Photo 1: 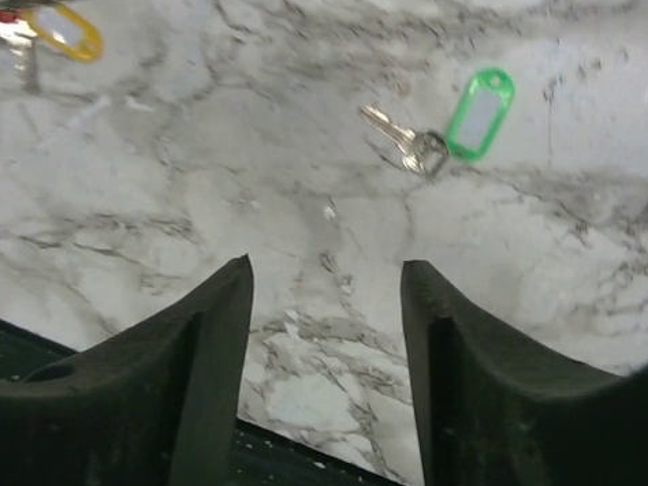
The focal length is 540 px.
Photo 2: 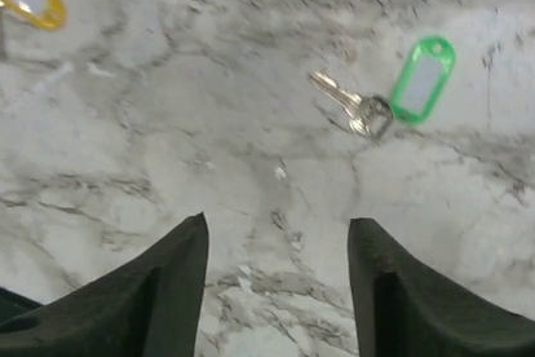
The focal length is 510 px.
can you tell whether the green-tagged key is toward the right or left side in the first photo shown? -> Right
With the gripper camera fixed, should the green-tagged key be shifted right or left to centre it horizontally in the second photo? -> Left
